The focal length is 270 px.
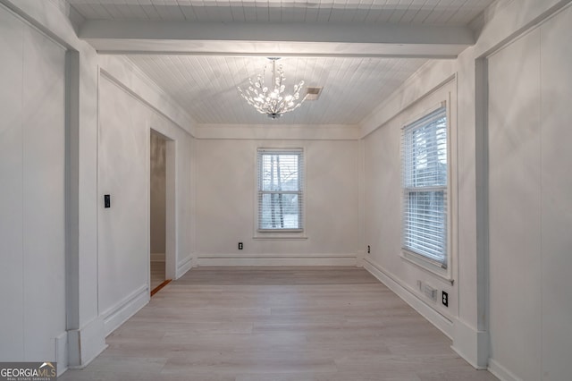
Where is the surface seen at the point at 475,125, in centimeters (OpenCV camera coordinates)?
(143, -49, 206)

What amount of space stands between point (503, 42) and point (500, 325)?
196 cm

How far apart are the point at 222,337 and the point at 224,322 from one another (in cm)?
30

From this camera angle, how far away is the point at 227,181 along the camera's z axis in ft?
16.3

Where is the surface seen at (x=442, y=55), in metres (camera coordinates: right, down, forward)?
(1.29, -1.11, 2.25)

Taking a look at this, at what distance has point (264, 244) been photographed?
500 centimetres

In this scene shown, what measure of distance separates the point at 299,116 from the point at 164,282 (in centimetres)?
329

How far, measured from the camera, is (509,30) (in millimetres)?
1761

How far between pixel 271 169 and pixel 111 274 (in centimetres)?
308

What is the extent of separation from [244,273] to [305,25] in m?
3.67

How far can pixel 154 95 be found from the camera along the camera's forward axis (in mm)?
3254

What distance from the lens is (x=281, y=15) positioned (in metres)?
1.94

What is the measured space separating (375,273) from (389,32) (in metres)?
3.44

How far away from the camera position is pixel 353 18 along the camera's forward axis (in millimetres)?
1982

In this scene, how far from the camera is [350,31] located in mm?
2037

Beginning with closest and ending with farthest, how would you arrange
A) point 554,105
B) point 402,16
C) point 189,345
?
point 554,105 < point 402,16 < point 189,345

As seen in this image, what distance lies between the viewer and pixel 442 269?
102 inches

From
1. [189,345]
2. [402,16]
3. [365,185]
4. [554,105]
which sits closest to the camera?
[554,105]

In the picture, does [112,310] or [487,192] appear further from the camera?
[112,310]

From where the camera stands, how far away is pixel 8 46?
1.57 meters

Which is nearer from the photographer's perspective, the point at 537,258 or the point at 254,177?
the point at 537,258

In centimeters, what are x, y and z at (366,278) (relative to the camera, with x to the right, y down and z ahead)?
(125, 136, 424)
